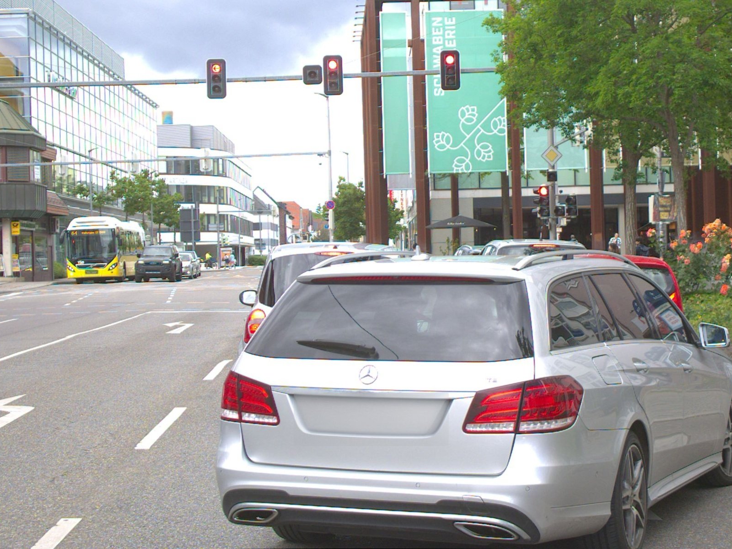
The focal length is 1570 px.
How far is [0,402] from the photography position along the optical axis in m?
15.3

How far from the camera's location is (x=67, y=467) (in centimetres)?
1079

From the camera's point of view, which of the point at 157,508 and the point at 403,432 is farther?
the point at 157,508

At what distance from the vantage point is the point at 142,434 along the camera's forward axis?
41.8 feet

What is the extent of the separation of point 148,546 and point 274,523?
4.71 feet

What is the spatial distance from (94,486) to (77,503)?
0.65 m

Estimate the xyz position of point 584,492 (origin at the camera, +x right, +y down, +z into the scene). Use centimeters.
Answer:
(93, 92, 666)

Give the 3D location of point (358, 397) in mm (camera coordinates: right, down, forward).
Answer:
(-30, 532, 6797)

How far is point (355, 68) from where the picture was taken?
40.9 meters

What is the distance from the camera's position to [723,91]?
27.0m

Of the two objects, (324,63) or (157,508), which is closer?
(157,508)

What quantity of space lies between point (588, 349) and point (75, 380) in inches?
459

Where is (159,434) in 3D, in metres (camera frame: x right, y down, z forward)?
(-1.68, 1.29, 12.74)

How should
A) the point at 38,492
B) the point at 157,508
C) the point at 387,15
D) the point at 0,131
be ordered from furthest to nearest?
the point at 0,131 > the point at 387,15 > the point at 38,492 > the point at 157,508

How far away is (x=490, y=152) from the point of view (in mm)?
71278

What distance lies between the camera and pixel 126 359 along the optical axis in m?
20.7

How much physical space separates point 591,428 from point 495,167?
214 feet

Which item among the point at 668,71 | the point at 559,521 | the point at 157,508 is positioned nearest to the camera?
the point at 559,521

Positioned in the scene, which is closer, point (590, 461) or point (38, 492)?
point (590, 461)

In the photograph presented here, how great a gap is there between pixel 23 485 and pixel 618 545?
14.7 feet

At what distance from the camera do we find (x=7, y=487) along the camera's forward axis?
32.9 feet

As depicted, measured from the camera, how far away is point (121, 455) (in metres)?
11.7

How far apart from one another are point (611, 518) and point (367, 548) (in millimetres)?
1147
